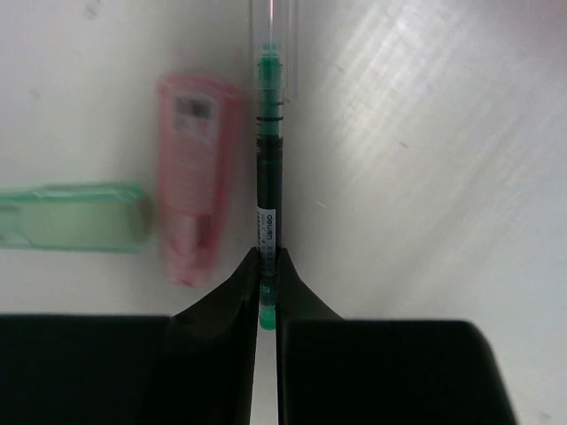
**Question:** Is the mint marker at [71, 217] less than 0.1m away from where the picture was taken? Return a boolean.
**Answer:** false

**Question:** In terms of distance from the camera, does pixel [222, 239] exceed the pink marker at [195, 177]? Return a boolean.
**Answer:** true

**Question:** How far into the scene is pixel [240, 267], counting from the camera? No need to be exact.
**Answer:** about 0.12m

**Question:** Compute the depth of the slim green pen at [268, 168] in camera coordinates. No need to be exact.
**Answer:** about 0.12m

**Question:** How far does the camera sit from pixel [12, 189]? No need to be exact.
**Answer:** about 0.15m

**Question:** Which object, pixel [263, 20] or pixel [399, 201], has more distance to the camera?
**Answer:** pixel [399, 201]

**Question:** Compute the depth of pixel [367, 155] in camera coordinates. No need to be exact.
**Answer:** about 0.13m

